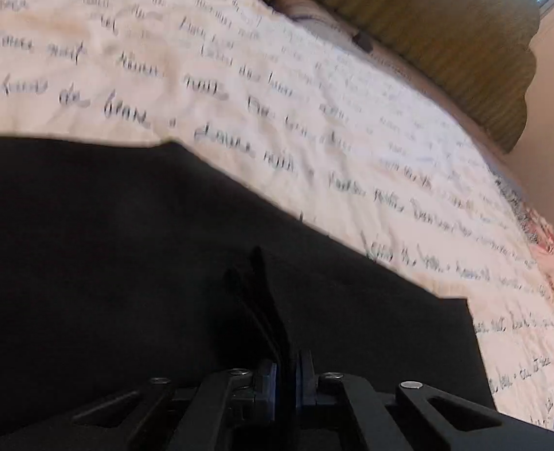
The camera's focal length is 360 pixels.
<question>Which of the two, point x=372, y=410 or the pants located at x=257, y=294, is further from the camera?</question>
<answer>I think the pants located at x=257, y=294.</answer>
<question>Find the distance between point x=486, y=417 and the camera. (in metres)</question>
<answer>Depth: 0.07 m.</answer>
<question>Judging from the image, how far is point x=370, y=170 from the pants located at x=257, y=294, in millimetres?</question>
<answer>Best guess: 238 mm.</answer>
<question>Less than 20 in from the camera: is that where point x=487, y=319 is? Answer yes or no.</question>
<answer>Yes.</answer>
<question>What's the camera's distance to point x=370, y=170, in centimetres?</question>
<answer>Somewhere near 35 cm.</answer>
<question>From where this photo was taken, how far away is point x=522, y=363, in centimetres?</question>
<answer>Somewhere near 33 cm.</answer>
